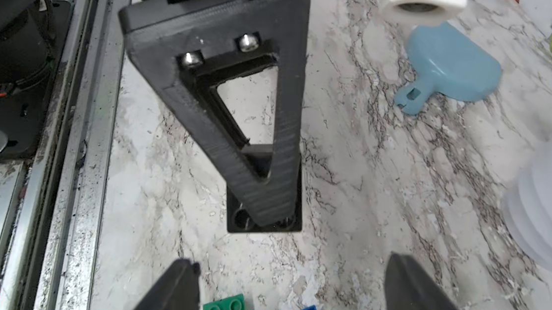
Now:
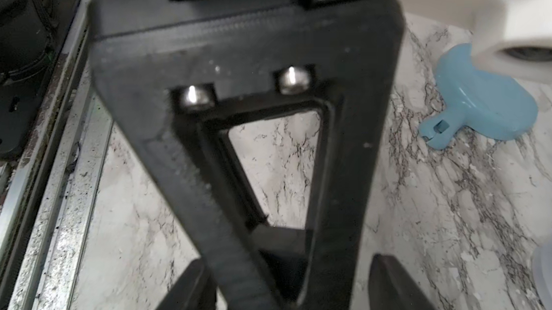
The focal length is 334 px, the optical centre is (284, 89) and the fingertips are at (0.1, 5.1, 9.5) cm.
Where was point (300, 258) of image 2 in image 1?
[269, 154]
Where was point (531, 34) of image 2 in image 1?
out of view
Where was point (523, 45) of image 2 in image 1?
[402, 3]
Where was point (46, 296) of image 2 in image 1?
[71, 272]
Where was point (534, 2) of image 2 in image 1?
out of view
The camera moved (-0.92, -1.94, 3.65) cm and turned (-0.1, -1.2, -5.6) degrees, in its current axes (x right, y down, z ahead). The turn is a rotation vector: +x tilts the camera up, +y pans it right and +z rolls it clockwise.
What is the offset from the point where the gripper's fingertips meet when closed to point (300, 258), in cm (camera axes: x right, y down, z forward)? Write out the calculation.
In image 1: (269, 154)
Lens distortion: small
Corrected for the turn = (269, 154) rotated by (0.1, 1.2, 5.6) degrees = (270, 152)
Parallax in y = 152 - 258 = -106 px
Pixels from centre = 152 - 89 = 63 px
Depth = (focal length * move down - pixels from centre * move ahead) / parallax = (334 * (-1.94) - 63 * 3.65) / (-106) = (-647.96 - 229.95) / (-106) = -877.91 / (-106) = 8.3 cm
Right of the camera ≈ 0.4 cm
Down from the camera ≈ 3.9 cm
From the fingertips = (right, down, depth) - fingertips = (0.4, 3.9, 8.3) - (0.1, 5.1, 9.5) = (0.3, -1.2, -1.2) cm
Would closing now pinch that exact spot? maybe
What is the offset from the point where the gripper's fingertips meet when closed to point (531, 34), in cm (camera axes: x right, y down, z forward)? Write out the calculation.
In image 1: out of view, so can't triangulate
Depth by eye ≈ 8.2 cm
Right of the camera = (x - centre x) * depth / focal length = (531 - 284) * 8.2 / 334 = 6.1 cm
Down from the camera = (y - centre y) * depth / focal length = (34 - 89) * 8.2 / 334 = -1.4 cm
From the fingertips = (right, down, depth) - fingertips = (6.1, -1.4, 8.2) - (0.1, 5.1, 9.5) = (6.0, -6.5, -1.3) cm
Would closing now pinch that exact spot? no
